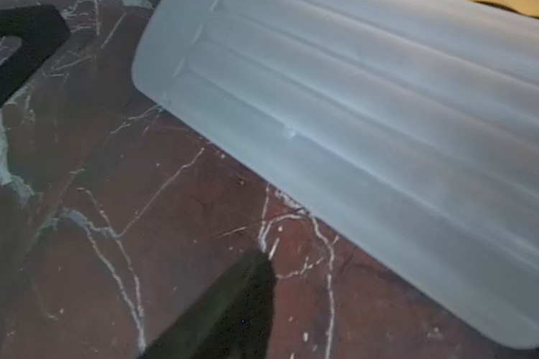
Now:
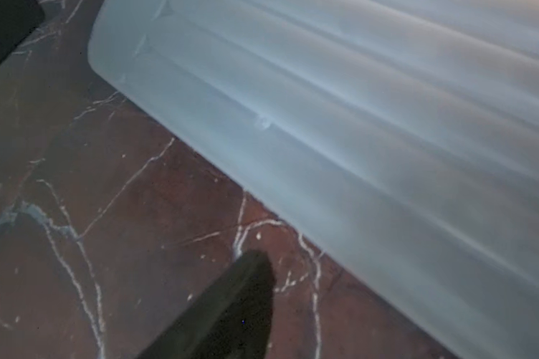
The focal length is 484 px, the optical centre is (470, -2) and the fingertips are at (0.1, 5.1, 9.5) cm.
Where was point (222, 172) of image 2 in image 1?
[253, 174]
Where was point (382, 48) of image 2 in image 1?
[386, 67]
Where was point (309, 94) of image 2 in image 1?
[325, 107]
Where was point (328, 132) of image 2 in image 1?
[346, 139]
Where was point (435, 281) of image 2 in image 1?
[434, 257]
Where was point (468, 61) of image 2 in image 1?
[459, 79]
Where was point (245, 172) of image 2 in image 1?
[275, 173]
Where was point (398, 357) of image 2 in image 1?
[399, 321]
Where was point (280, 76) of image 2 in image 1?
[304, 92]
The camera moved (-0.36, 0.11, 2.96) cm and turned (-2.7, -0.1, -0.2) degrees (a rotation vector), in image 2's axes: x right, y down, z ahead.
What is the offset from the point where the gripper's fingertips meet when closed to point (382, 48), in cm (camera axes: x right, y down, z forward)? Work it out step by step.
Match in image 1: (386, 67)
Lens distortion: small
With the camera's turn undone = (386, 67) rotated by (2.7, 0.1, 0.2) degrees = (387, 44)
Disparity in x = 387 - 382 = 5 px, too small to triangulate
Depth by eye ~ 13.3 cm
Right of the camera = (x - centre x) * depth / focal length = (382 - 470) * 13.3 / 484 = -2.4 cm
Down from the camera = (y - centre y) * depth / focal length = (48 - (-2)) * 13.3 / 484 = 1.4 cm
Offset = (right, down, depth) - fingertips = (-2.4, 1.4, 13.3) - (0.1, 5.1, 9.5) = (-2.5, -3.7, 3.8) cm
Is that point where the fingertips would close? no
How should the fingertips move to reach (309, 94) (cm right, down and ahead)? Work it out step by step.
Match in image 1: (325, 107)
Lens distortion: small
With the camera's turn undone = (325, 107) rotated by (2.7, 0.1, 0.2) degrees = (327, 83)
Disparity in x = 327 - 309 = 18 px
Pixels from centre = 327 - 470 = -143 px
Depth = (focal length * move right - pixels from centre * move ahead) / disparity = (484 * (-0.36) - (-143) * 2.96) / 18 = (-174.24 - (-423.28)) / 18 = 249.04 / 18 = 13.8 cm
Right of the camera = (x - centre x) * depth / focal length = (309 - 470) * 13.8 / 484 = -4.6 cm
Down from the camera = (y - centre y) * depth / focal length = (94 - (-2)) * 13.8 / 484 = 2.7 cm
Offset = (right, down, depth) - fingertips = (-4.6, 2.7, 13.8) - (0.1, 5.1, 9.5) = (-4.7, -2.4, 4.3) cm
Is that point where the fingertips would close? no
